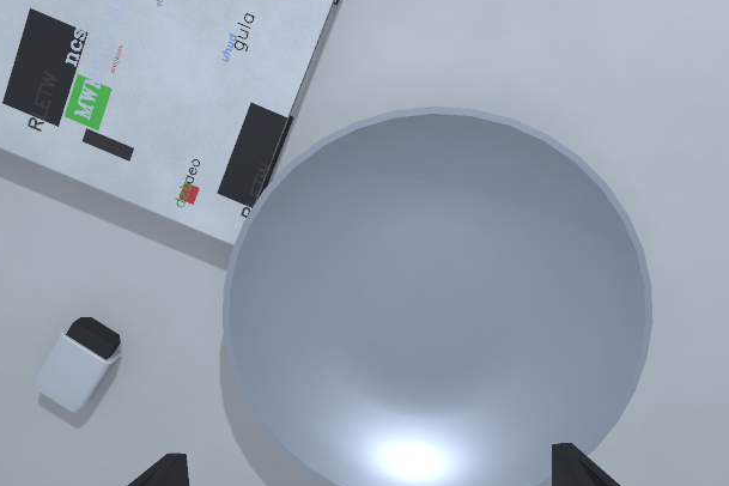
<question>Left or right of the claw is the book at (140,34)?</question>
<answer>That's left.</answer>
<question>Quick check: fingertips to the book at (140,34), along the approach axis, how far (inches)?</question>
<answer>Estimated 4.7 in.</answer>
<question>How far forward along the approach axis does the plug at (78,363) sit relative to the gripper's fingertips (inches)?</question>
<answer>The plug at (78,363): 4.9 in.</answer>
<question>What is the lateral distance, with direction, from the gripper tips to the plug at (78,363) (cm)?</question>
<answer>I'd say 15.0 cm left.</answer>
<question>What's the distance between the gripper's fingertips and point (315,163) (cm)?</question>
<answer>Roughly 13.3 cm.</answer>
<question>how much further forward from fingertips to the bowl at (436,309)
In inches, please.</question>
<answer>Still 5.2 in.</answer>
